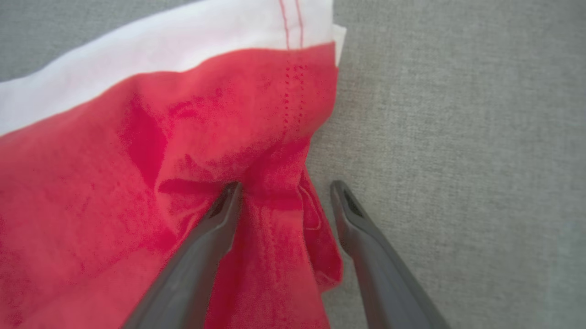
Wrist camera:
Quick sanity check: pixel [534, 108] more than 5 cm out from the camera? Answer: yes
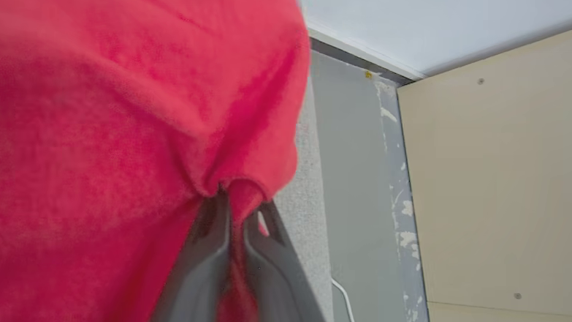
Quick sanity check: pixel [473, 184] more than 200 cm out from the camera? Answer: no
